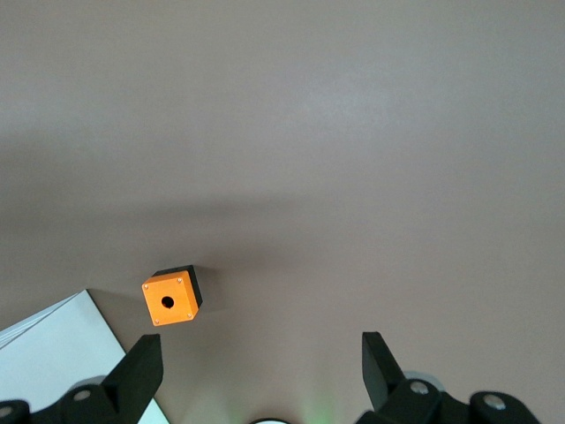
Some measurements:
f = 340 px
Prompt: What's the camera depth reading for the spot at [279, 238] in m? No need to be exact. Just the number.
Response: 0.61

Prompt: distance camera the spot at [35, 169]
(Unit: m) No need to be exact. Just the number.
Response: 0.60

Prompt: How far from the spot at [322, 93] is the spot at [383, 49] in m? No need to be exact. Just the number.
Response: 0.12

Prompt: How far does the camera sit from the spot at [424, 339] in m? No need to be exact. Just the number.
Response: 0.64

Prompt: Determine the distance from the spot at [141, 272] to the spot at [534, 349]. (Unit: m) No need to be exact. Just the number.
Response: 0.75

Prompt: Is it the spot at [383, 49] or the spot at [534, 349] that's farther from the camera?
Response: spot at [534, 349]

Prompt: Tell me the distance from the viewpoint to the spot at [141, 272]. (Unit: m) No need to be exact. Just the number.
Response: 0.63

